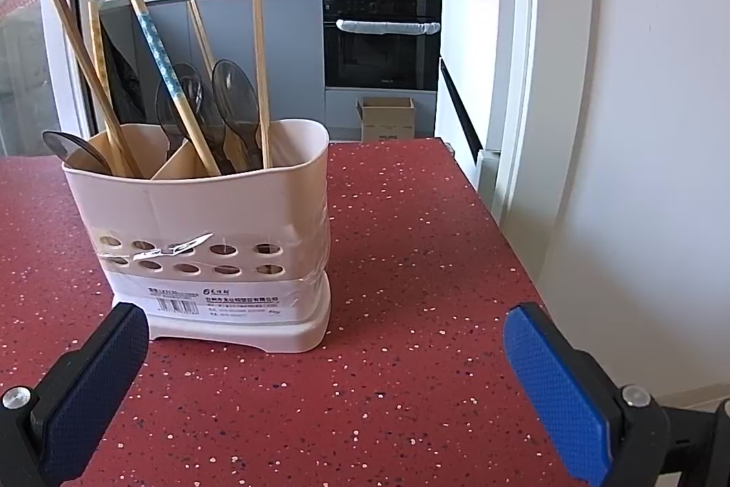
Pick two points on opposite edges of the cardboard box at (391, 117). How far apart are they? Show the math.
Real size ≈ 24.1 cm
Edges: (360, 120), (415, 116)
Size in the image = √((415 − 360)² + (120 − 116)²) = 55 px
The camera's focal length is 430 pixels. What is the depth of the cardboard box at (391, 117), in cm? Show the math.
Distance from the camera = focal length × real size / size in the image = 430 × 24.1 / 55 = 188.4 cm
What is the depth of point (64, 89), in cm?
57.9
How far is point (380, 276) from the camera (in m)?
0.330
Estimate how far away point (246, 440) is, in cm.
20.1
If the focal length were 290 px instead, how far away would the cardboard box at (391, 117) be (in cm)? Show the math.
Distance from the camera = focal length × real size / size in the image = 290 × 24.1 / 55 = 127.1 cm
